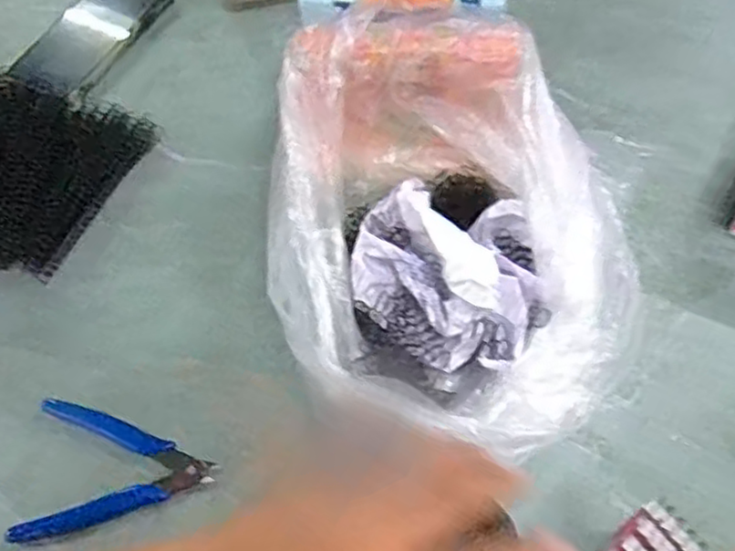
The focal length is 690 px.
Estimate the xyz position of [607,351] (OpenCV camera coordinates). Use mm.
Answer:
(137, 44, 394)

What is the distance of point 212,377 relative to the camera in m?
0.460

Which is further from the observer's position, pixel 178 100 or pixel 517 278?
pixel 178 100

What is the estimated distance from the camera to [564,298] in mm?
406

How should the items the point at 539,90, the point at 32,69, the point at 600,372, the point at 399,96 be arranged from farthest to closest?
the point at 32,69
the point at 399,96
the point at 539,90
the point at 600,372

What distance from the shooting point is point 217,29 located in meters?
0.691

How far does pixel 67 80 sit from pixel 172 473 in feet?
1.232

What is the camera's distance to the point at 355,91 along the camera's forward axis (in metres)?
0.474

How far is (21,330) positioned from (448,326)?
0.995 feet

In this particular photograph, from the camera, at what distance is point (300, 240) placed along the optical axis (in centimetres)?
42.5

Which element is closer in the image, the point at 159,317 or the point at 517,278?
the point at 517,278

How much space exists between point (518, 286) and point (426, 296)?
0.058 meters

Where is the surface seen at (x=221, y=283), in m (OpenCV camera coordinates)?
(-0.107, 0.006, 0.501)

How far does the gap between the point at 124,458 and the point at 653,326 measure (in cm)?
35.6

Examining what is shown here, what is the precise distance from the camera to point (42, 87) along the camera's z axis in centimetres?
58.0

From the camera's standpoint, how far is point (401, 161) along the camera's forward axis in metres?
0.513

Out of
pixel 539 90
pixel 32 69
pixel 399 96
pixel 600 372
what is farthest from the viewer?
pixel 32 69

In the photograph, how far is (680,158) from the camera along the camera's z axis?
0.566 m

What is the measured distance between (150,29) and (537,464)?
544 millimetres

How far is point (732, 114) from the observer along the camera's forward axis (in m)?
0.592

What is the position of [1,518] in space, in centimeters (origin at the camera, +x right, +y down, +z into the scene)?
(-22.0, 14.6, 40.6)

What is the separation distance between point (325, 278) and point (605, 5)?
45.0 cm

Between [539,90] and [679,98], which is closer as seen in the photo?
[539,90]
